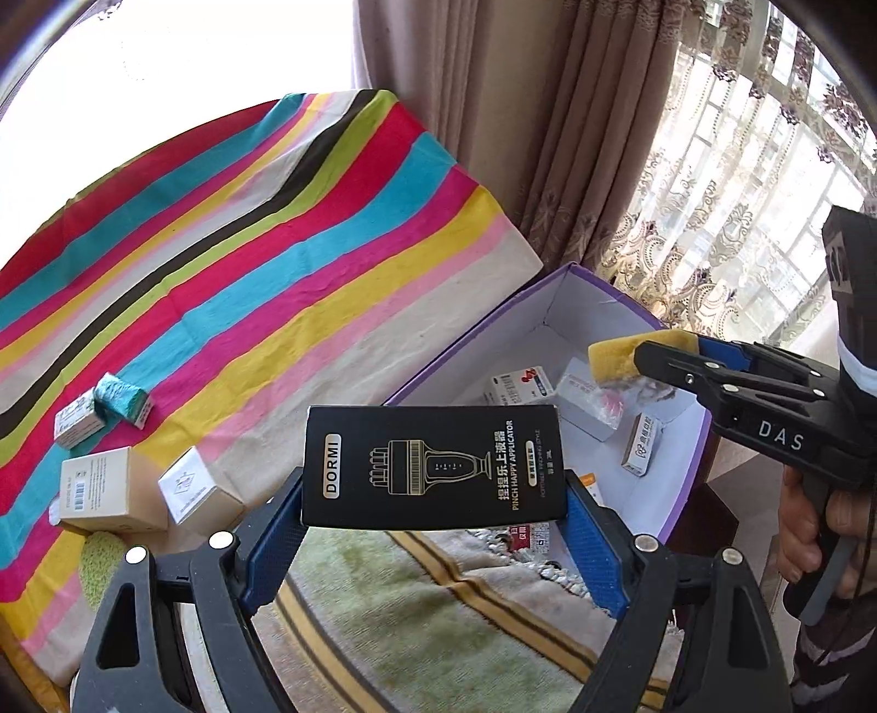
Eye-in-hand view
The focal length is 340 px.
| the purple storage box at (549, 323) / the striped cloth at (296, 251) distance | 34 cm. |
| depth of the beige box at (202, 501) | 16 cm. |
| range to the striped cloth at (296, 251) | 35 cm. |
| the black DORMI box at (379, 466) width | 4 cm. |
